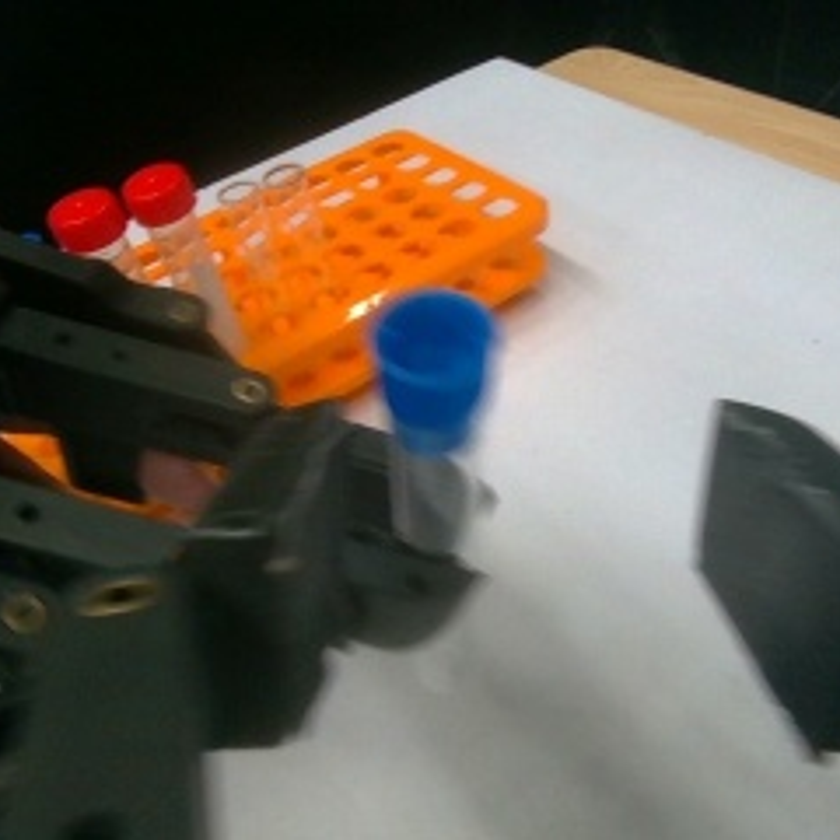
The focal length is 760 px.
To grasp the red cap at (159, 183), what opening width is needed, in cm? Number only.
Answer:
2
